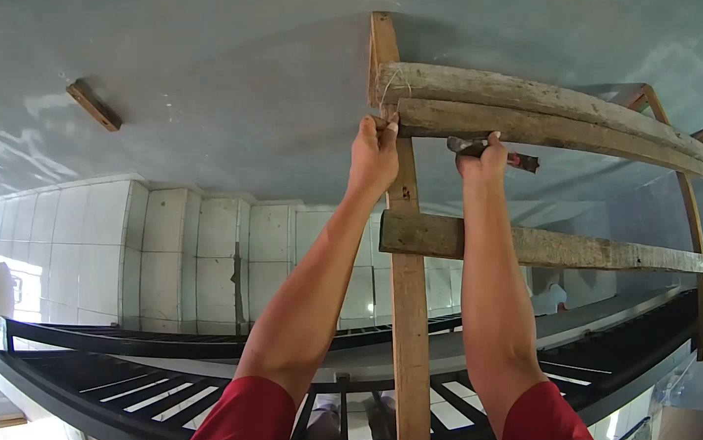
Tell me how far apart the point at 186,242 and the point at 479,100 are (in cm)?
170.2

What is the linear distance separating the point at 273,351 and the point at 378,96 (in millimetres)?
424

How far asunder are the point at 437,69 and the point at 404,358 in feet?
1.594

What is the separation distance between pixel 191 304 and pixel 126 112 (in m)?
1.171

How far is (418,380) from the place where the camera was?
0.386 meters

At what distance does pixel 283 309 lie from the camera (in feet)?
1.048

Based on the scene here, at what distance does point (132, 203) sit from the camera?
142.5 cm

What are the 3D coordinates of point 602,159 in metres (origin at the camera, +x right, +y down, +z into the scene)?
(1.553, -0.375, 1.379)

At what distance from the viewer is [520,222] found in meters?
2.666

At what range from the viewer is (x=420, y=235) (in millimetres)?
415

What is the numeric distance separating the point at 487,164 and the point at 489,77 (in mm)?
216

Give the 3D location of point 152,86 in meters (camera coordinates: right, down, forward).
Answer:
(-0.670, -0.438, 0.782)

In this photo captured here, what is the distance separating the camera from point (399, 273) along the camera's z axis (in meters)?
0.441

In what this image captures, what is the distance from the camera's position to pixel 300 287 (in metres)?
0.333

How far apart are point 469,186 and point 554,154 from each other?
1387 mm

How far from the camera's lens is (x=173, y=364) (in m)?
0.889

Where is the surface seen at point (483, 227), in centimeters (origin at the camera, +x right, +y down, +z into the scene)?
(17.5, 1.0, 37.7)

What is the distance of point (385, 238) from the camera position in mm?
421
